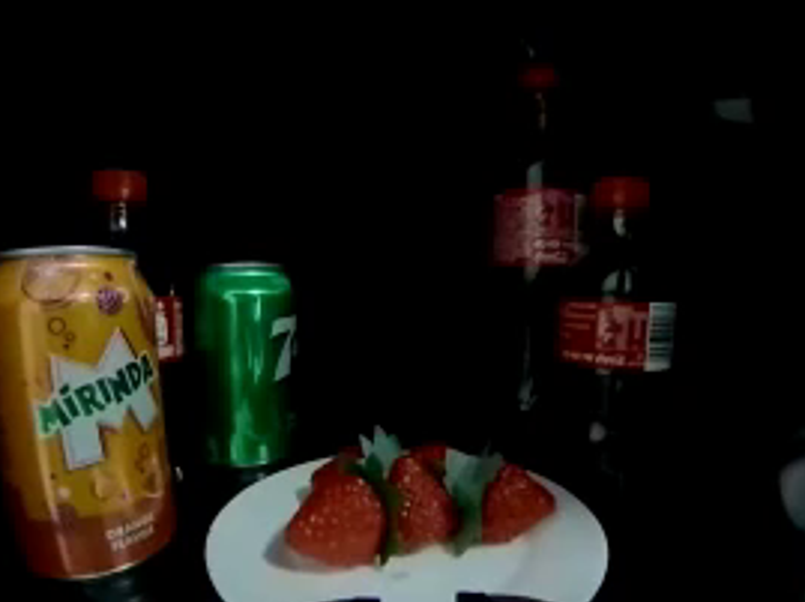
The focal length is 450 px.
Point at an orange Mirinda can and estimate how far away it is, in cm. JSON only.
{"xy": [79, 414], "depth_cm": 11.6}
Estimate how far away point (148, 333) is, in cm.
13.8
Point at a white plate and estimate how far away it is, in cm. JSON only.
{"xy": [450, 564], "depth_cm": 14.6}
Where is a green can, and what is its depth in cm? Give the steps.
Position in the image: (249, 369)
Opposite edges: (204, 366), (288, 366)
Apparent size = 288 − 204 = 84 px
Physical size ≈ 4.2 cm
Depth = focal length × physical size ÷ apparent size = 450 × 4.2 ÷ 84 = 22.5 cm
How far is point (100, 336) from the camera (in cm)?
11.9
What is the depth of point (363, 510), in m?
0.143
